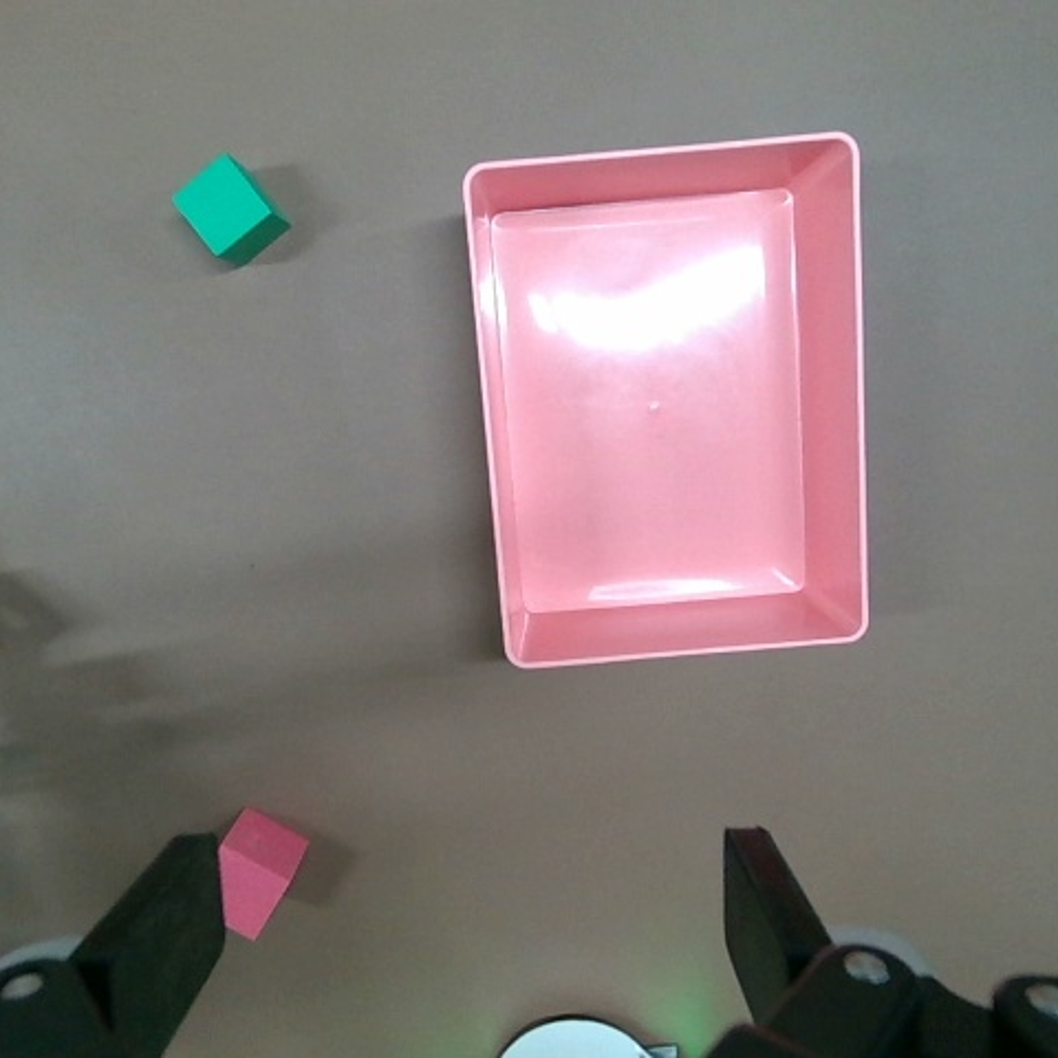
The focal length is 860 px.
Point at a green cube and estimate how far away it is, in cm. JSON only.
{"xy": [223, 203], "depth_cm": 56.8}
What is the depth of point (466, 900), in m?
0.711
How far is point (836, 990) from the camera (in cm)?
10.0
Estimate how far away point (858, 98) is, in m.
0.594
